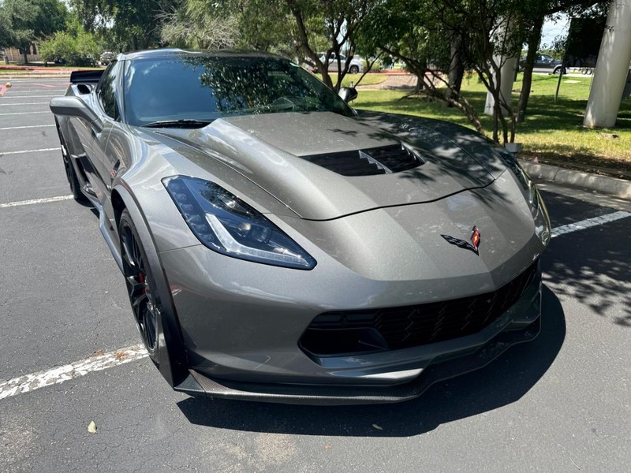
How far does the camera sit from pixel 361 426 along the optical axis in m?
2.06

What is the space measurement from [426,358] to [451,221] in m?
0.61

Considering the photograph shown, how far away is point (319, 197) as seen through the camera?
2.15 m

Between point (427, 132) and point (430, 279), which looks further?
point (427, 132)

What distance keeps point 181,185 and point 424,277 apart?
112cm

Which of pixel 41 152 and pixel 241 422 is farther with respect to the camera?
pixel 41 152

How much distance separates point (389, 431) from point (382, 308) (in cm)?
61

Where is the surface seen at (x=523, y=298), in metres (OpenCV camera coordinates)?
(1.01, 0.30, 2.33)

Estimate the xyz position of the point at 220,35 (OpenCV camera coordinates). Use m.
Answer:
(-3.90, -8.27, 19.69)

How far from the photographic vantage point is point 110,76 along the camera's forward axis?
3.79 m

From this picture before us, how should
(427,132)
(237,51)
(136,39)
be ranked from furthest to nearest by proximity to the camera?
1. (136,39)
2. (237,51)
3. (427,132)

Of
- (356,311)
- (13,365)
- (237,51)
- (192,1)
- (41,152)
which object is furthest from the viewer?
(192,1)

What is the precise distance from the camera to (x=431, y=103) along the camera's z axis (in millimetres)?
14969

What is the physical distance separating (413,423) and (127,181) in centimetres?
173

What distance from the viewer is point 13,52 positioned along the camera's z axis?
2389 inches

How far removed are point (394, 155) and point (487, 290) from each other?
3.38 ft

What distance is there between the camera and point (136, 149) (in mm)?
2598

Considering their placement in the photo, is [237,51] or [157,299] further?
[237,51]

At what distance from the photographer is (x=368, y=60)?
8.42 meters

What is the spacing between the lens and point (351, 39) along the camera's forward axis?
328 inches

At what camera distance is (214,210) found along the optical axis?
6.50 feet

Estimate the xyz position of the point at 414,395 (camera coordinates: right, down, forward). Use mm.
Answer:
(391, 627, 1895)

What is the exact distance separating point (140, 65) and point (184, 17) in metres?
24.5
